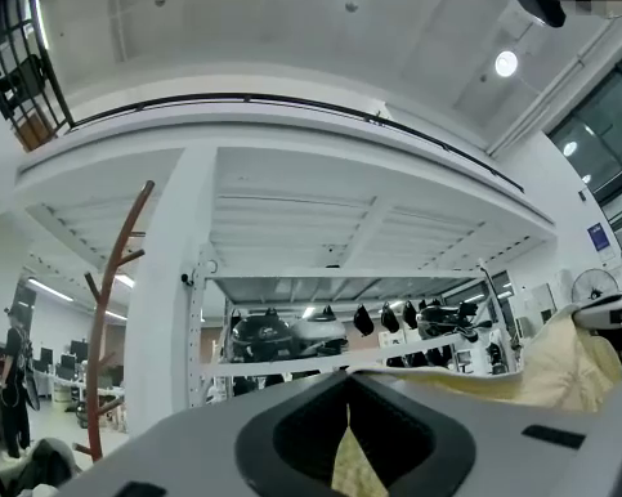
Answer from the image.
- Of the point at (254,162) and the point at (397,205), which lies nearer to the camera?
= point at (254,162)
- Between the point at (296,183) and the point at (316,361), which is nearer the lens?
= point at (316,361)
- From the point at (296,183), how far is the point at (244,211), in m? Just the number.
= 0.7
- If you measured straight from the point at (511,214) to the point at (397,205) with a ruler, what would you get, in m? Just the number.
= 1.6
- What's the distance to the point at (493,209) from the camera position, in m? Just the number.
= 1.7
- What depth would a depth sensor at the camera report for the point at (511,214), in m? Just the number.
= 1.7
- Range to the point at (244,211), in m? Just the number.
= 2.2
